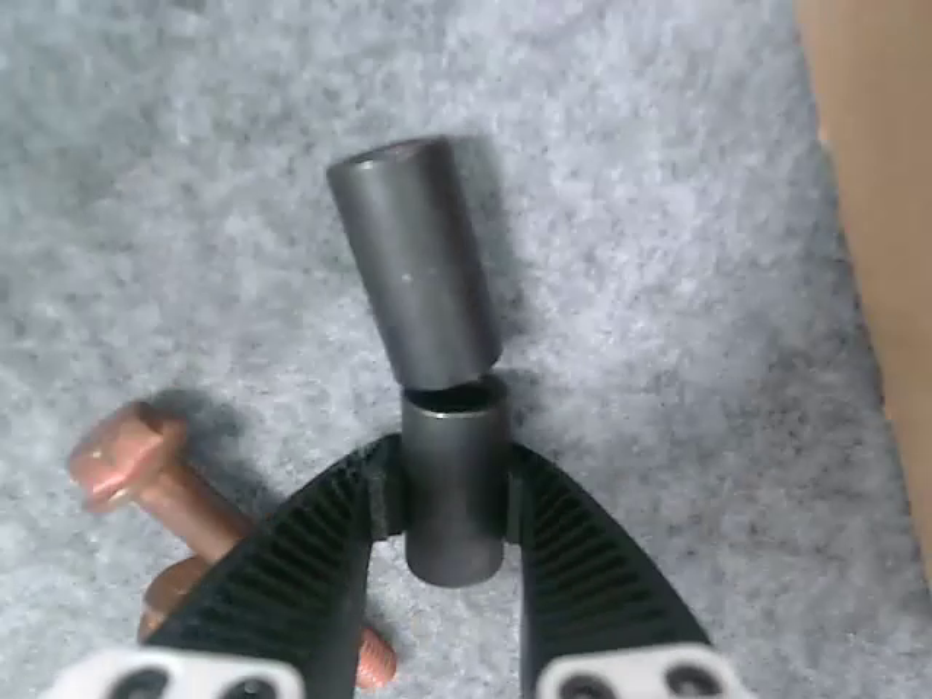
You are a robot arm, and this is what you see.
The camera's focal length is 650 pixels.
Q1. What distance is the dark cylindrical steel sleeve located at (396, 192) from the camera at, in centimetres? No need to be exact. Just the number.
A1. 9

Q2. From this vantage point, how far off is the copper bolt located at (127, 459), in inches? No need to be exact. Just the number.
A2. 4

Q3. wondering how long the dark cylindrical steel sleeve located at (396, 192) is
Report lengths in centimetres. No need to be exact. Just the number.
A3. 4

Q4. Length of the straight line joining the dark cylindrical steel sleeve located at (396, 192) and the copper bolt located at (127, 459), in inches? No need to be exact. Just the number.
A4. 2

